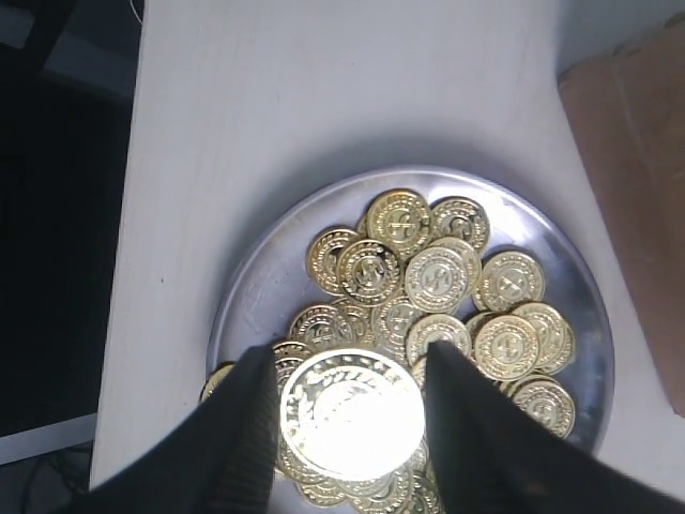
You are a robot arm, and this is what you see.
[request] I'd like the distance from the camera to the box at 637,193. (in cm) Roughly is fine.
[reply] 25 cm, roughly.
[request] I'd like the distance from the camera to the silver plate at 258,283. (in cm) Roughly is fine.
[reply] The depth is 26 cm.
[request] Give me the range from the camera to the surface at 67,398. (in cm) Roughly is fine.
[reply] Depth: 32 cm.
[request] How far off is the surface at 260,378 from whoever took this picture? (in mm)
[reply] I'd say 100 mm.
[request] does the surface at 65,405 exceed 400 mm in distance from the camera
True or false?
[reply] False
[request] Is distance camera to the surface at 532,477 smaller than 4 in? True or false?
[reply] True
